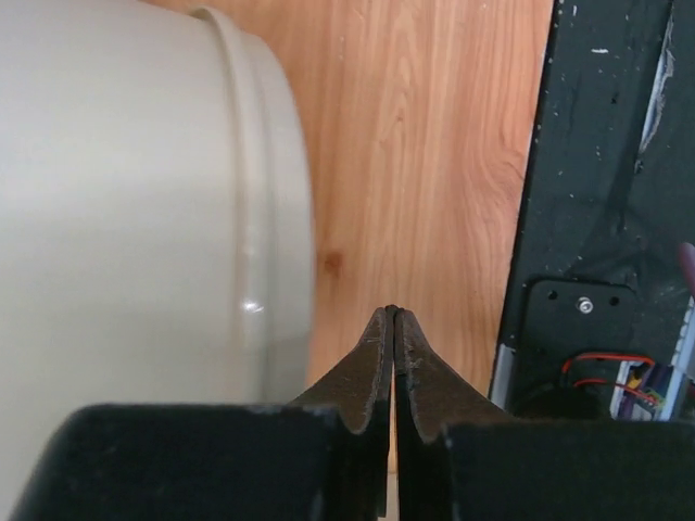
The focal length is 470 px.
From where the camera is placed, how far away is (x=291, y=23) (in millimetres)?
277

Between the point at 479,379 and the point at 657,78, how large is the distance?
0.719ft

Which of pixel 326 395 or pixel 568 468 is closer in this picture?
pixel 568 468

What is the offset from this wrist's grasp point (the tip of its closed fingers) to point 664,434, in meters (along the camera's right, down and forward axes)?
(0.008, -0.006, -0.117)

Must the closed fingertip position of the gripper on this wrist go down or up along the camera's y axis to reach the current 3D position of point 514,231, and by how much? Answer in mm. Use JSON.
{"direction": "up", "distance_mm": 37}

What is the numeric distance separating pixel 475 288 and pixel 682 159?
14.8 cm

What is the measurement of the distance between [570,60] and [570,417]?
8.18 inches

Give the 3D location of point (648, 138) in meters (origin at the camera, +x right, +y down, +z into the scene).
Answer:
(0.179, -0.073, 0.260)

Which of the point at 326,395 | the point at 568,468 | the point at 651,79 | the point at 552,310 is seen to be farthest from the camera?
the point at 552,310

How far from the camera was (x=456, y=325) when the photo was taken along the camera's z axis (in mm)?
313

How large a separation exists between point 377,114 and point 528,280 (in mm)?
143

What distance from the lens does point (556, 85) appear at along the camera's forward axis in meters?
0.264

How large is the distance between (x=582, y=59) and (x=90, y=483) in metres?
0.302

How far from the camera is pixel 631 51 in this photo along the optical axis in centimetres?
25.2

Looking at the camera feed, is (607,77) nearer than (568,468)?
No

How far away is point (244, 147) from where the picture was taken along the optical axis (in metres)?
0.120

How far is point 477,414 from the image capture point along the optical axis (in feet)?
0.234

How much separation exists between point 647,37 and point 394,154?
15.9 cm

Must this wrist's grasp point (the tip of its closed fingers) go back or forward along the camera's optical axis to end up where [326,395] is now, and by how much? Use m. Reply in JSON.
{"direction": "back", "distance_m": 0.067}

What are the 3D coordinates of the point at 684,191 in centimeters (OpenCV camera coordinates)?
(20.6, -4.2, 26.5)

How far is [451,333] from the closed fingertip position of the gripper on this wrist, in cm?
17.9

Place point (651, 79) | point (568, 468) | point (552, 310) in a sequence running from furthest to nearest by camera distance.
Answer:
point (552, 310) > point (651, 79) > point (568, 468)

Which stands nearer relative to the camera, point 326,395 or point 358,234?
point 326,395

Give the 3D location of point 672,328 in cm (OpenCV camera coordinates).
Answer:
(21.6, 4.5, 28.8)

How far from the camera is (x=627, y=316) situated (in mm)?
288

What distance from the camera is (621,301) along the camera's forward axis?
0.287 meters

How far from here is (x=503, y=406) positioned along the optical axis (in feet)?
1.027
